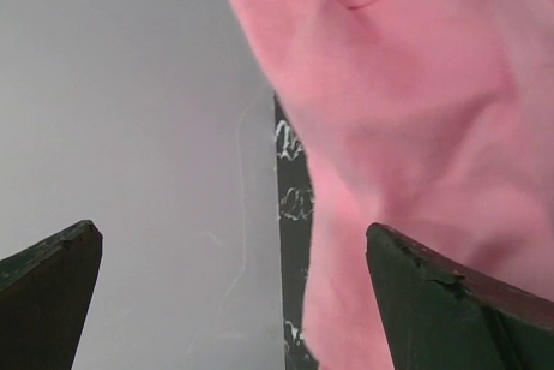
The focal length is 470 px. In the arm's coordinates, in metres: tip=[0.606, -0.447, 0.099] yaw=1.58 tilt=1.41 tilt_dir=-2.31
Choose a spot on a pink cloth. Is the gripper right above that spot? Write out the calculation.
Pink cloth: pixel (438, 51)
Going straight down, the gripper lands at: (412, 227)
Error right in the image ~ 0.008 m
Error up in the image ~ 0.059 m
Image right, in the arm's axes = (cos(yaw), sin(yaw)) = (cos(1.58), sin(1.58)) = (-0.009, 1.000)
Image up, in the arm's axes = (-sin(yaw), cos(yaw)) = (-1.000, -0.009)
Move = error right * image right + error up * image up = 0.008 * (-0.009, 1.000) + 0.059 * (-1.000, -0.009) = (-0.059, 0.007) m
Target = tip + move = (0.606, -0.447) + (-0.059, 0.007) = (0.547, -0.440) m
Length of the move = sqrt((-0.059)**2 + 0.007**2) = 0.059 m
Lined up (within 0.02 m)? 0.059 >= 0.02, so no
